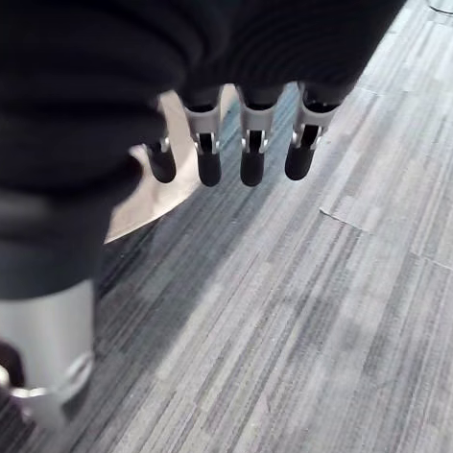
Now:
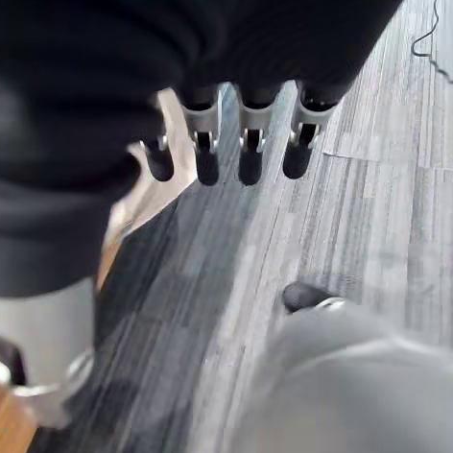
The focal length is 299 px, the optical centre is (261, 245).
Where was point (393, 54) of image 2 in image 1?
on the gripper
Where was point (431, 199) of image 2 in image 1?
on the gripper
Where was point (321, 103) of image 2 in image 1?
on the gripper
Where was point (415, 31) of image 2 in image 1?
on the gripper
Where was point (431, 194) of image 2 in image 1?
on the gripper
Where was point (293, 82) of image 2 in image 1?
on the gripper
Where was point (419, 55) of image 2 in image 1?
on the gripper
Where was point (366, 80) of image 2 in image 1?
on the gripper
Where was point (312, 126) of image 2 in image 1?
on the gripper
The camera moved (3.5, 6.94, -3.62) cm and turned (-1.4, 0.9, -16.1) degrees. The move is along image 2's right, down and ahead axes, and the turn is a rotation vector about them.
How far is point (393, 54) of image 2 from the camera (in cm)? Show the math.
Match in image 1: it moves with the camera, so can't triangulate
Depth ≈ 4.8 cm
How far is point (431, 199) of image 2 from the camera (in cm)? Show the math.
Match in image 1: it moves with the camera, so can't triangulate
Depth ≈ 5.8 cm
